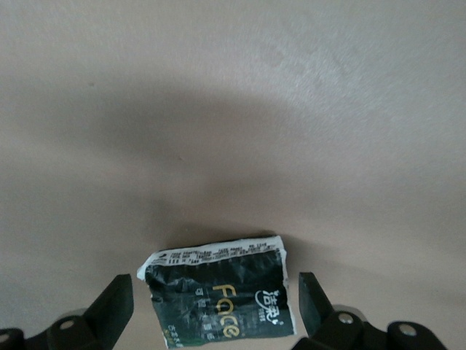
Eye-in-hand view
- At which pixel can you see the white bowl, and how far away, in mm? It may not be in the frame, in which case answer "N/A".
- N/A
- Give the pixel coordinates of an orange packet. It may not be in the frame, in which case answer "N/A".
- N/A
